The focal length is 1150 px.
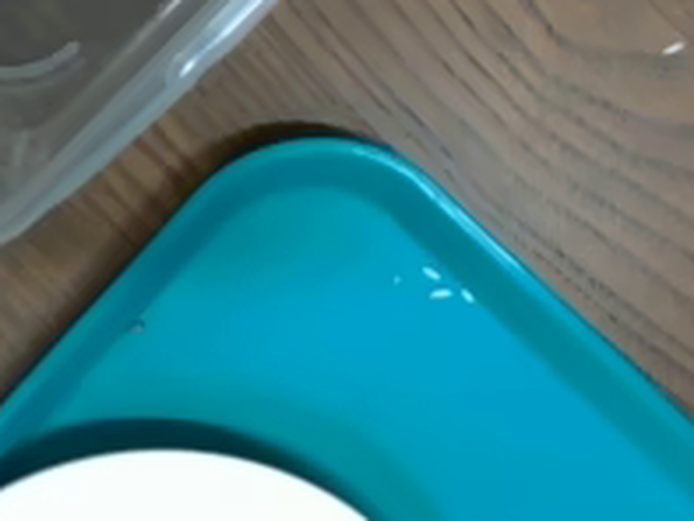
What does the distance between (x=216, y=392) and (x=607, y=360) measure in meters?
0.12

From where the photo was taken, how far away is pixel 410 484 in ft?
1.17

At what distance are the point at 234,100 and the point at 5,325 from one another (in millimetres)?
94

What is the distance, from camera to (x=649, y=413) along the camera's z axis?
1.168 ft

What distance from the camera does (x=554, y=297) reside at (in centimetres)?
34.2

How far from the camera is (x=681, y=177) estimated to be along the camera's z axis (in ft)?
1.17

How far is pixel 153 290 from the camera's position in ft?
1.09

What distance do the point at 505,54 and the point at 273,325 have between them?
0.341ft

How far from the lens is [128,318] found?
33.1 centimetres

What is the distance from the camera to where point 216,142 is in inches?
13.07

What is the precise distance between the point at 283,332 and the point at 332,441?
0.04 m

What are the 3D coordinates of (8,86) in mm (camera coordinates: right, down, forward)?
(-93, -48, 314)

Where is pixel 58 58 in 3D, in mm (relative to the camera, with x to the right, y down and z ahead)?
(-80, -55, 316)

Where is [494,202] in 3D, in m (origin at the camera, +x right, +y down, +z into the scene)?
(0.044, -0.017, 0.348)

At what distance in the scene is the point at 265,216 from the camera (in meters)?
0.34

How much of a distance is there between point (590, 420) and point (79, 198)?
0.17m

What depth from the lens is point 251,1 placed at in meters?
0.23
